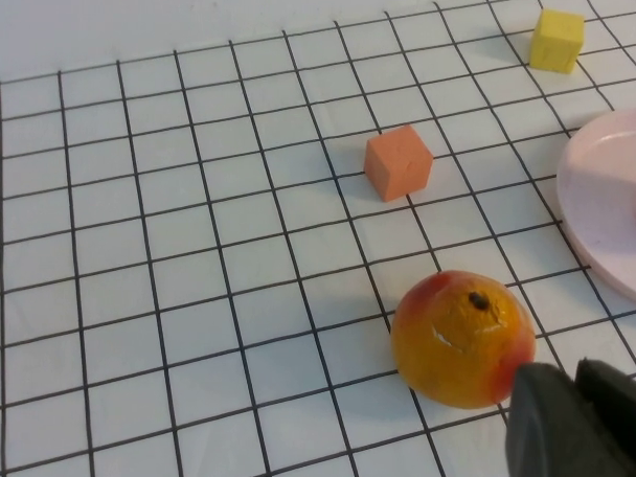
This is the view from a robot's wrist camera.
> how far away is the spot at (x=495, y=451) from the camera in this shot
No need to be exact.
37 centimeters
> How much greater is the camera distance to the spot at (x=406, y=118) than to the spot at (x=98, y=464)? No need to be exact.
16 centimeters
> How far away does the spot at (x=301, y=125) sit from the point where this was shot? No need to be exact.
52 centimeters
